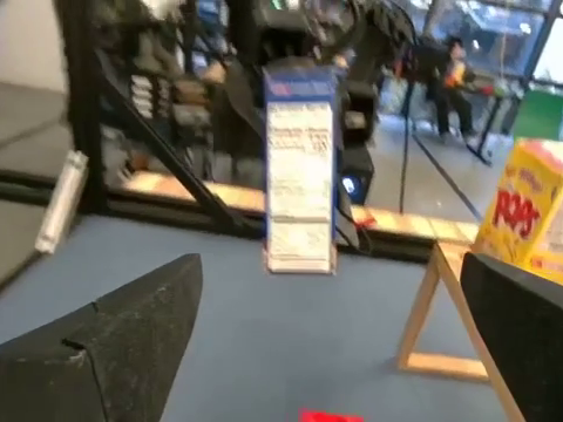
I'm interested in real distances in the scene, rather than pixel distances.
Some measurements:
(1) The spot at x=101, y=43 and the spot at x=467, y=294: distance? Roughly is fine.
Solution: Estimated: 23 in.
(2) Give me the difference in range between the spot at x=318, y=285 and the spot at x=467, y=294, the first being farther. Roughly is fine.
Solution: Around 18 in deeper.
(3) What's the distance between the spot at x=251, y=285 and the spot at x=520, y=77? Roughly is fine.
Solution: Roughly 173 in.
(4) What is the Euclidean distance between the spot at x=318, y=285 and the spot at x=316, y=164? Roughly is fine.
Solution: My estimate is 15 in.
